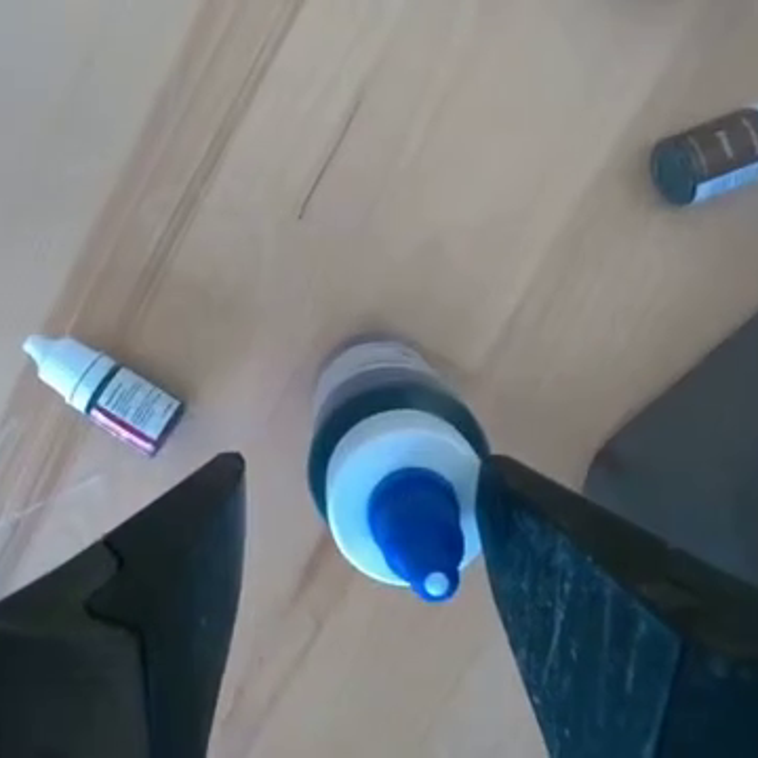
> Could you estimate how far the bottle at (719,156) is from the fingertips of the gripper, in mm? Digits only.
135
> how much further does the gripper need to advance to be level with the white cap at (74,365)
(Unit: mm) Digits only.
83
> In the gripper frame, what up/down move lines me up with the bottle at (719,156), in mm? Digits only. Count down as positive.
-47
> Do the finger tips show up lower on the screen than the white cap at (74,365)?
yes
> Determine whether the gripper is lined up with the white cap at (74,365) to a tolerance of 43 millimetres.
no
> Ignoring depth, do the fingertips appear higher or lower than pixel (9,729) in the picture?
higher
